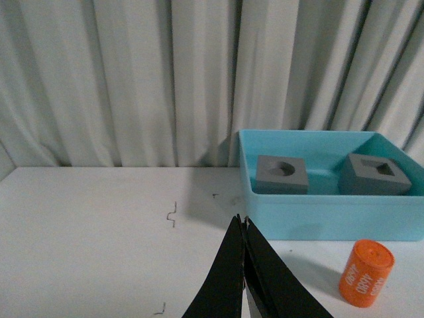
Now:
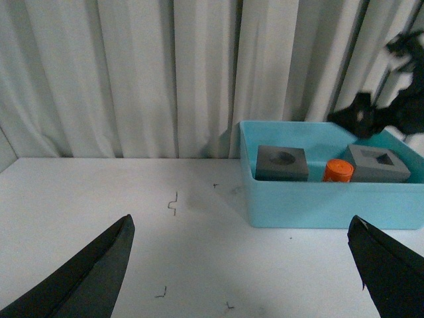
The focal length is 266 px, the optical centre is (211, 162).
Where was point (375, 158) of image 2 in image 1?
[376, 167]
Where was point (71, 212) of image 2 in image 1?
[68, 223]
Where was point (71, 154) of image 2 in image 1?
[69, 163]
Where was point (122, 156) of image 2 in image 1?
[121, 164]
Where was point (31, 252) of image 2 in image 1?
[28, 267]
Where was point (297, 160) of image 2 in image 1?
[296, 171]
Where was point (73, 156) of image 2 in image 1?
[71, 165]
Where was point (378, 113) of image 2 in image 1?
moved
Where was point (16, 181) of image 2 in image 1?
[14, 191]
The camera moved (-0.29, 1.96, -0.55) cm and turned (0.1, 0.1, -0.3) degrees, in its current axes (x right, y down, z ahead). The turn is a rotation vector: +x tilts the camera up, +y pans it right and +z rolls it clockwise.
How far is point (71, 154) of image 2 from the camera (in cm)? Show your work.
Same point in image 1: (69, 163)
Lens distortion: small
Without the rotation = (69, 163) rotated by (-0.1, -0.1, 0.3) degrees = (68, 163)
Shift in y = 163 − 154 = 9 px, too small to triangulate
Depth by eye ≈ 64.8 cm
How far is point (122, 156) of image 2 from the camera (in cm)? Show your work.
Same point in image 1: (121, 164)
Lens distortion: small
Without the rotation = (121, 164) rotated by (-0.1, -0.1, 0.3) degrees = (120, 164)
Shift in y = 164 − 156 = 8 px, too small to triangulate
Depth by eye ≈ 64.7 cm
